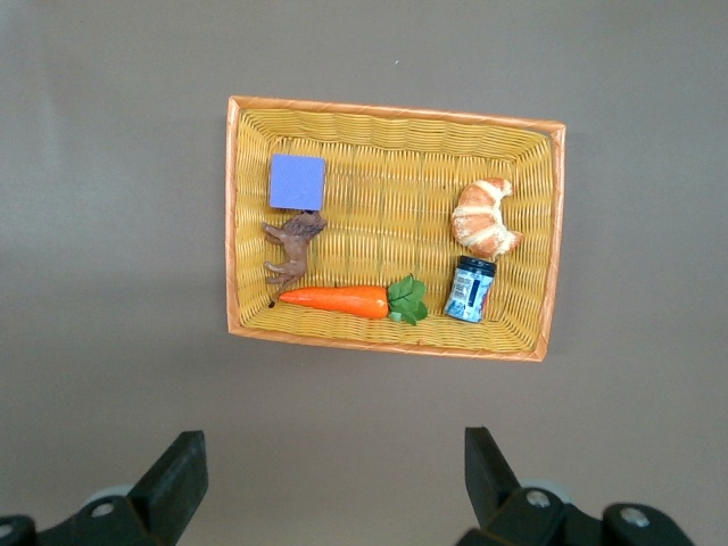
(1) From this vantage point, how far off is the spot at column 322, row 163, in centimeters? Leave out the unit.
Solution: 50.8
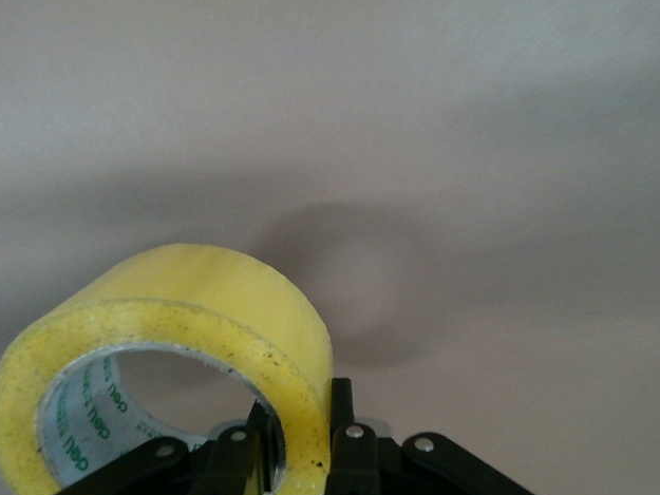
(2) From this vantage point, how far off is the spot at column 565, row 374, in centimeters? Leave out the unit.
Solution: 27.4
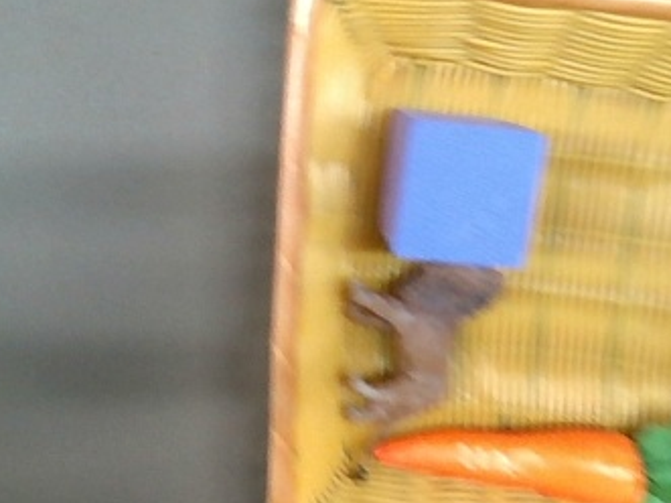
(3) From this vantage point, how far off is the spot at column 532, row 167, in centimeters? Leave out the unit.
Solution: 34.3
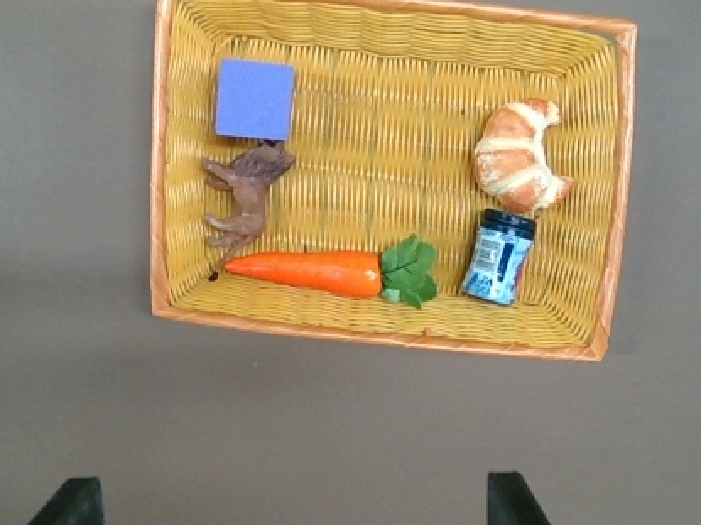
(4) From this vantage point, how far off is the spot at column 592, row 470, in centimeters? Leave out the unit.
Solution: 63.6
